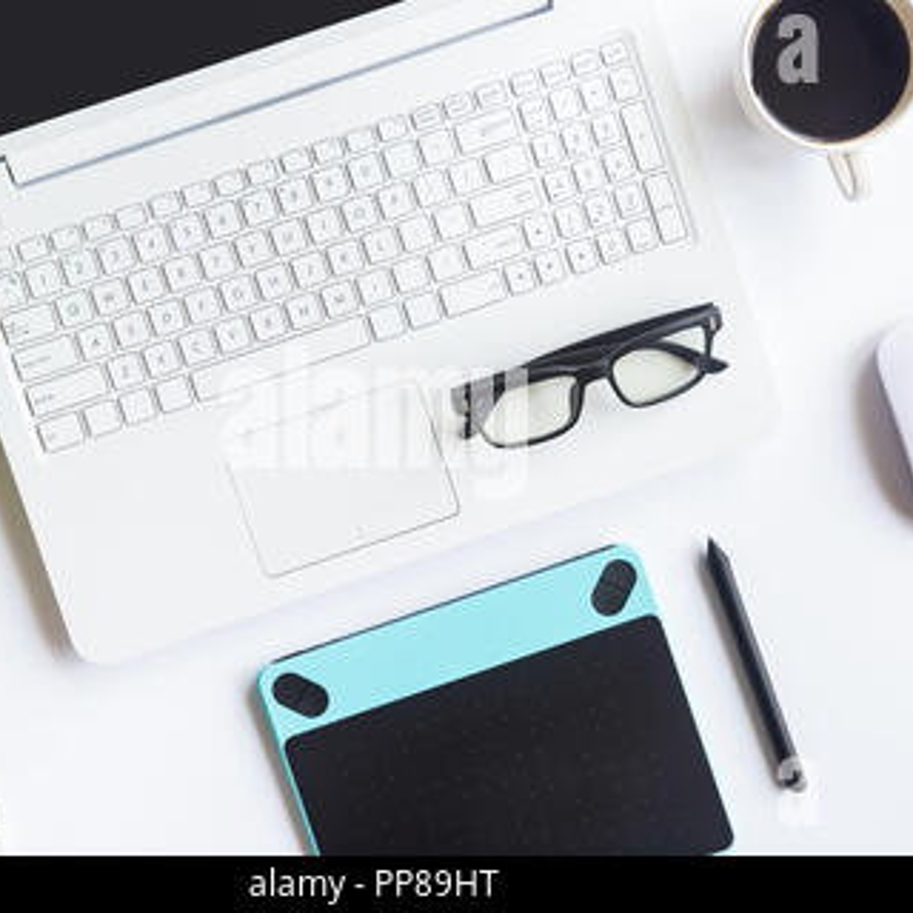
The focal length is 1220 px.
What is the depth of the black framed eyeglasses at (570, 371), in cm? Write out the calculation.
Edge pixels: (460, 427), (716, 340)
Physical span across the line of sight ≈ 18.1 cm
Apparent span = √((716 - 460)² + (427 - 340)²) = 270 px
Depth = focal length × physical span / apparent span = 1220 × 18.1 / 270 = 81.8 cm
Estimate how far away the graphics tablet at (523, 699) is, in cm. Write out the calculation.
Edge pixels: (259, 699), (688, 699)
Physical span across the line of sight ≈ 30.5 cm
Apparent span = 688 - 259 = 429 px
Depth = focal length × physical span / apparent span = 1220 × 30.5 / 429 = 86.7 cm
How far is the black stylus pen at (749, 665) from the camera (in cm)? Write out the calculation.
Edge pixels: (710, 538), (795, 791)
Physical span across the line of sight ≈ 18.8 cm
Apparent span = √((795 - 710)² + (791 - 538)²) = 267 px
Depth = focal length × physical span / apparent span = 1220 × 18.8 / 267 = 85.9 cm
